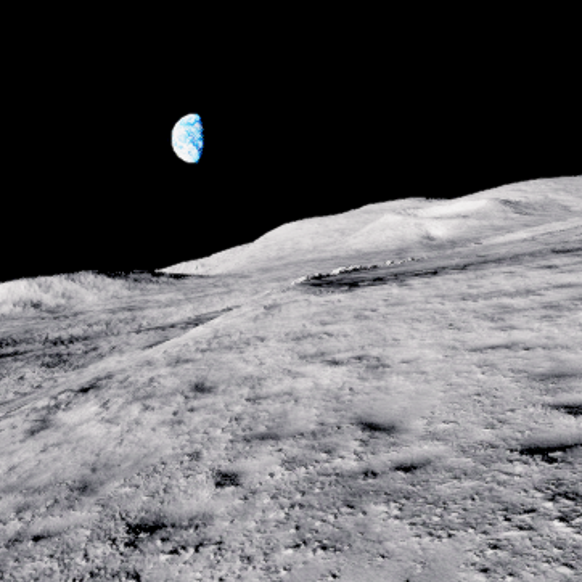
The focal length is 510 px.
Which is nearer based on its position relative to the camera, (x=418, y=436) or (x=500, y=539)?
(x=500, y=539)

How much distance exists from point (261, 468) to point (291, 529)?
6.03 ft

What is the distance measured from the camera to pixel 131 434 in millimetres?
9581

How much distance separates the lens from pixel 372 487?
4.81 meters

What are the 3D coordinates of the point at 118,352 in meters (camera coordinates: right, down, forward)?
(-17.32, 6.71, 56.58)

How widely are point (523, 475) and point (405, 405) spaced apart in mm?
2788

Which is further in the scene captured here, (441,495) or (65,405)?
(65,405)

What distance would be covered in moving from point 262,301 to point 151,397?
37.7 feet

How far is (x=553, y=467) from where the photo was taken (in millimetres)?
4102

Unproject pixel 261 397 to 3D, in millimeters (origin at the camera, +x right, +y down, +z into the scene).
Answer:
(-485, 1989, 9490)

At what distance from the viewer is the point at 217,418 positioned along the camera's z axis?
896cm

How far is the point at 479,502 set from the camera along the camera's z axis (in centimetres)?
389

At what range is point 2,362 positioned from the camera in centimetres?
6851

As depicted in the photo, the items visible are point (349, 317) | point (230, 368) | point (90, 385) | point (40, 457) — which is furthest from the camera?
point (90, 385)

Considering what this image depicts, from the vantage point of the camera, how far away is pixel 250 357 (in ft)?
43.3

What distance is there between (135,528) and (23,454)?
5.96 m

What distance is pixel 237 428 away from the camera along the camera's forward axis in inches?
319

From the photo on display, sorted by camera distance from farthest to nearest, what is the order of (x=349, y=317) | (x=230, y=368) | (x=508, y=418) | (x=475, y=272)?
1. (x=475, y=272)
2. (x=349, y=317)
3. (x=230, y=368)
4. (x=508, y=418)

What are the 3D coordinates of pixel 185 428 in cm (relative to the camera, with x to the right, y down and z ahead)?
(-171, 236, 895)

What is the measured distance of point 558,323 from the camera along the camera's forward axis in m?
8.56

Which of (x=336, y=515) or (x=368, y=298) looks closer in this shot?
(x=336, y=515)

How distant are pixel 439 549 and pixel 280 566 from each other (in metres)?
1.25

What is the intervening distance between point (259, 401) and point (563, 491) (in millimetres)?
6244
